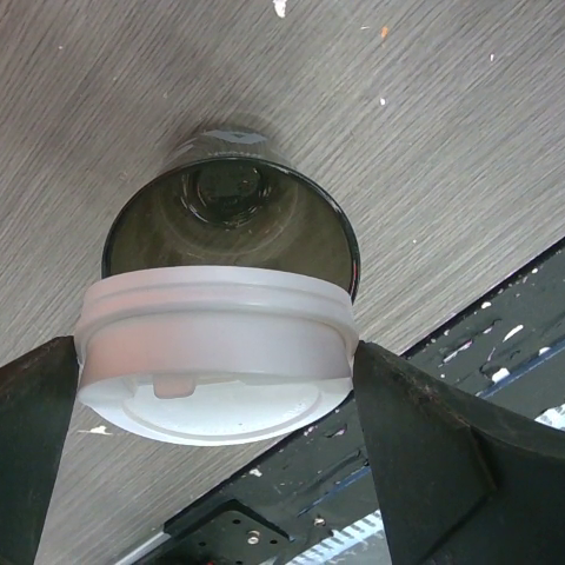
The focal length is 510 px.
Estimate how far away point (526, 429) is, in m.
0.080
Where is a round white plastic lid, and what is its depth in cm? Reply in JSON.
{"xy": [217, 346], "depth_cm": 11.3}
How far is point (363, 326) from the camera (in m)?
0.302
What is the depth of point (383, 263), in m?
0.280
